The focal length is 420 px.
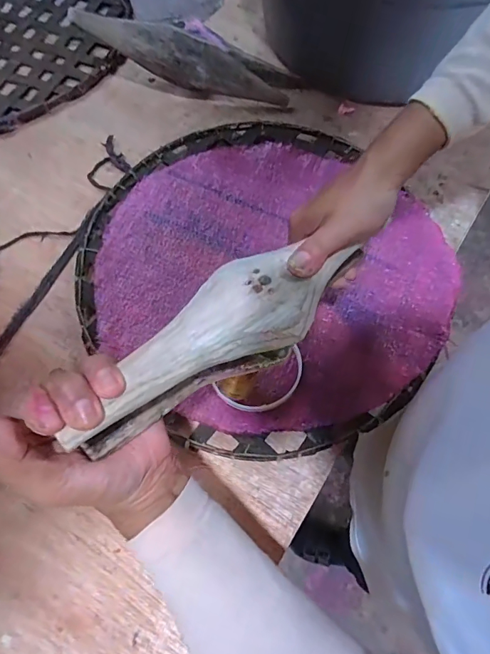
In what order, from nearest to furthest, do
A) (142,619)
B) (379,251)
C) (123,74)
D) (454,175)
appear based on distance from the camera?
(142,619) < (379,251) < (454,175) < (123,74)

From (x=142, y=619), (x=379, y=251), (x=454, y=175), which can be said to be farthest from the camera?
(x=454, y=175)

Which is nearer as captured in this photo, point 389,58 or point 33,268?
point 33,268

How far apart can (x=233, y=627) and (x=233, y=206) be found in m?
0.39

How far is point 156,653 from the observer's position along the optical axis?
12.96 inches

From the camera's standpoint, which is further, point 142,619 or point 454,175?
point 454,175

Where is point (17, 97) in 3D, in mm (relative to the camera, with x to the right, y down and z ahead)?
(-297, -300, 554)

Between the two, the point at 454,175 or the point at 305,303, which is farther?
the point at 454,175

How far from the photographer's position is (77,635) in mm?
334

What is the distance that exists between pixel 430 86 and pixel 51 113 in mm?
469

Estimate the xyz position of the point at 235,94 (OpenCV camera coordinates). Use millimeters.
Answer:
(-12, -296, 539)

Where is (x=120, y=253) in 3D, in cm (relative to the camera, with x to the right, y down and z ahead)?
(-13.4, -7.9, 45.7)

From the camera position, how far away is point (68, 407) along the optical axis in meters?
0.20

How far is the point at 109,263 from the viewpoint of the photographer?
451mm

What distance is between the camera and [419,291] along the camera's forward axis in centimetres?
43.6

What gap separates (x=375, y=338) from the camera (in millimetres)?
418

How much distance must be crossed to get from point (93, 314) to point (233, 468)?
0.21m

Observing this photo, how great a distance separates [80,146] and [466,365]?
0.50 meters

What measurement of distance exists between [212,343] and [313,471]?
0.20 meters

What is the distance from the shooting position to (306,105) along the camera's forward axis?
1.802 feet

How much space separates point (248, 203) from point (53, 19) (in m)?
0.44

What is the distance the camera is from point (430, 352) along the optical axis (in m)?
0.41

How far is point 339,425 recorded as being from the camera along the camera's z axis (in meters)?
0.38
